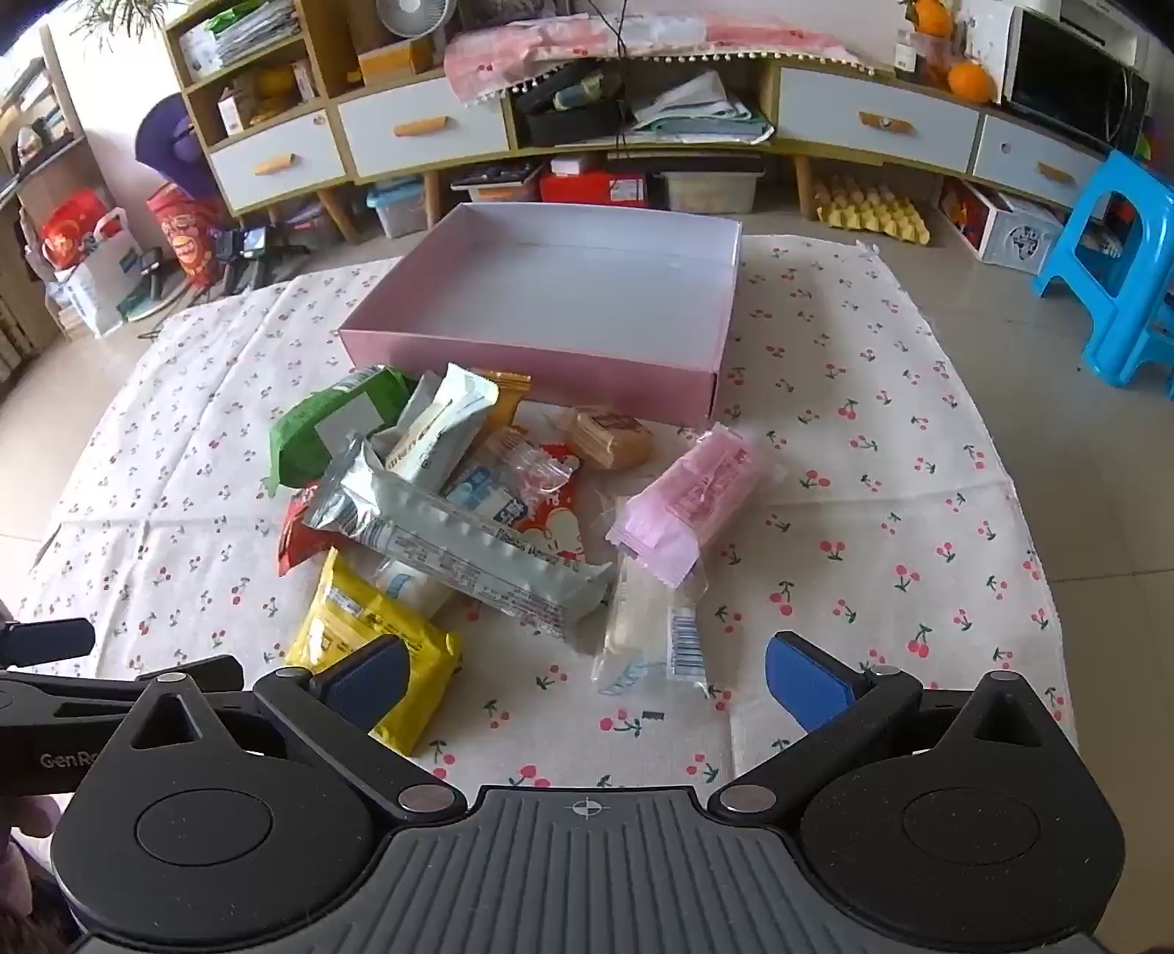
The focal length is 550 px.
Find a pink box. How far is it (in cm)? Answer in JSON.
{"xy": [528, 360], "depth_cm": 30.1}
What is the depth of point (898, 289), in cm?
36.9
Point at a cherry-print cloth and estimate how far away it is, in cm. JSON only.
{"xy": [880, 514], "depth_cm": 26.6}
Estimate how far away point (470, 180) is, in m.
1.023
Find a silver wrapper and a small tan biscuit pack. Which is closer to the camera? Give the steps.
Silver wrapper: at (469, 544), depth ~ 22.6 cm
Small tan biscuit pack: at (612, 437), depth ~ 26.9 cm
Compare the depths: 22.6 < 26.9
Closer to the camera: silver wrapper
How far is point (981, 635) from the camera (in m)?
0.216
